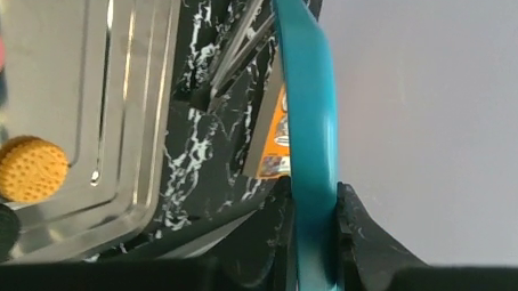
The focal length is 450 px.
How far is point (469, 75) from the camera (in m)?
0.66
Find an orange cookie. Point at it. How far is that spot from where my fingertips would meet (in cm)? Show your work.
Where the fingertips would meet: at (320, 191), depth ≈ 14.9 cm
Orange cookie: at (29, 169), depth ≈ 31.2 cm
Forward = object depth − fingertip depth = 31.2 − 14.9 = 16.3 cm
Right of the fingertips ≈ -20.9 cm
Down from the fingertips ≈ 0.6 cm
Total distance = √(forward² + right² + down²) = √(16.3² + (-20.9)² + 0.6²) = 26.5 cm
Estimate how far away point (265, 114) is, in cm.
60.5
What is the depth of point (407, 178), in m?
0.71
